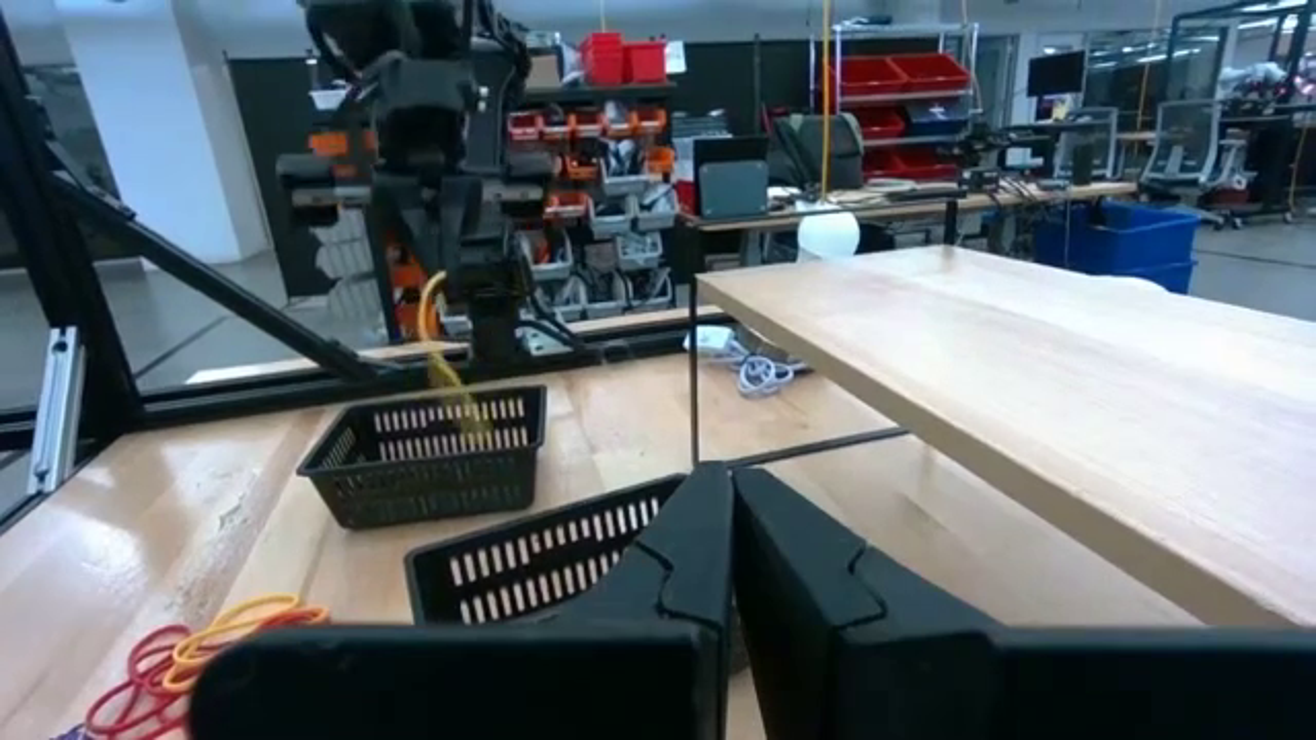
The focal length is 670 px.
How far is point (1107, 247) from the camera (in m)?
2.685
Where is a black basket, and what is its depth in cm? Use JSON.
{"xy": [399, 469], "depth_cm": 42.3}
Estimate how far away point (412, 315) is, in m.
2.639
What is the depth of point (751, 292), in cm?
38.2
